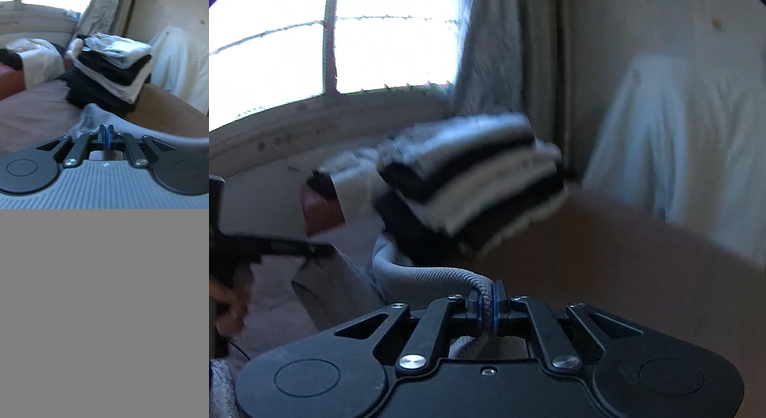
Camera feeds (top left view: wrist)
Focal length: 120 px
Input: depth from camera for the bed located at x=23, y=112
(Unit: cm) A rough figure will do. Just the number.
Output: 30
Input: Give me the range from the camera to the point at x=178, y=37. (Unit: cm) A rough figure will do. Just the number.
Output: 79
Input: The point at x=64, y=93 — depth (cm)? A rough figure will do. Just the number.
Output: 43
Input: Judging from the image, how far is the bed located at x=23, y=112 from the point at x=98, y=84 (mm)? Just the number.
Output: 243
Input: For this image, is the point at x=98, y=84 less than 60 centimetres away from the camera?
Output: yes
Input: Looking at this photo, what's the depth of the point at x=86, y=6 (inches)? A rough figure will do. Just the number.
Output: 29
